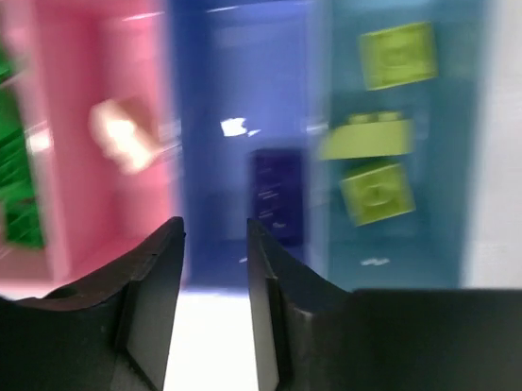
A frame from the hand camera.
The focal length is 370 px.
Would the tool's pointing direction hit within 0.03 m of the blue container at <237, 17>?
Yep.
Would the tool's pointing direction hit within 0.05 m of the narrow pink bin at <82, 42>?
Nope.
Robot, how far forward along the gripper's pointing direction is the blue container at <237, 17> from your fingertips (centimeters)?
15.1 cm.
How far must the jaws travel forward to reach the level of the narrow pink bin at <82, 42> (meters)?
0.132 m.
